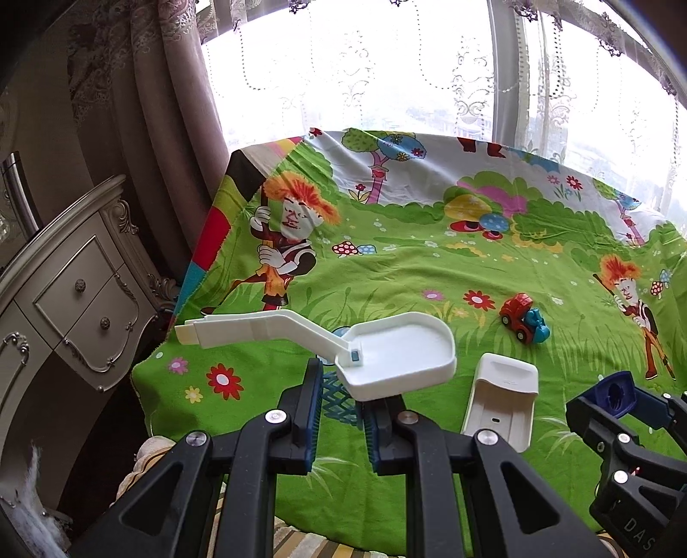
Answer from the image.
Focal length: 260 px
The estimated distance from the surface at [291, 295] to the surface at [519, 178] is 48.5 centimetres.
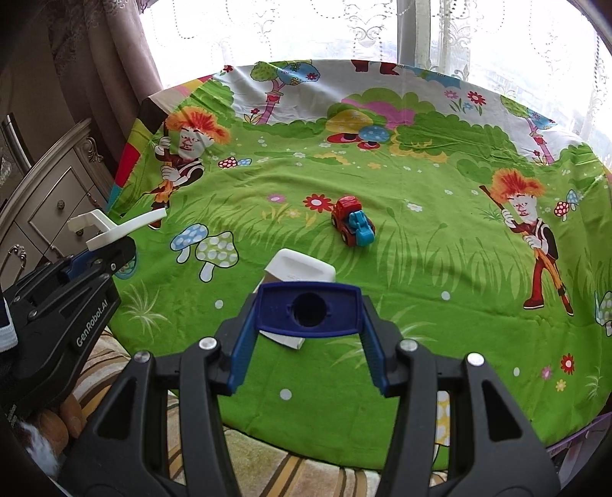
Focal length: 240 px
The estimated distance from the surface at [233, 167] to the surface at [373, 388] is 37.7 centimetres.
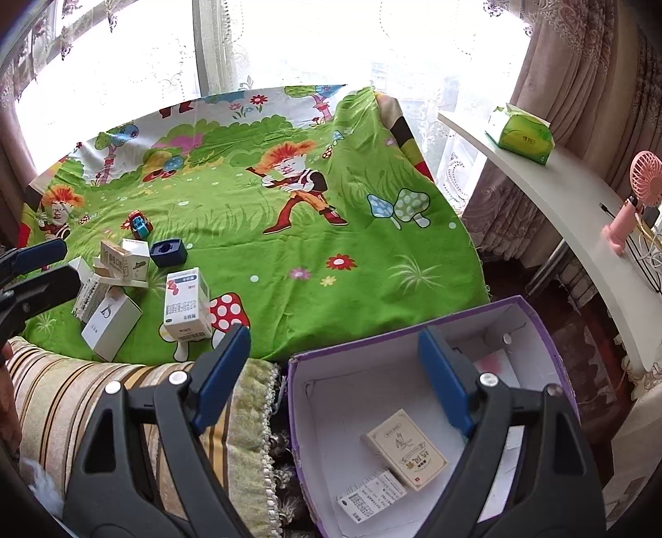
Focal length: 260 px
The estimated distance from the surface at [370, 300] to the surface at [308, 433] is 16.2 centimetres.
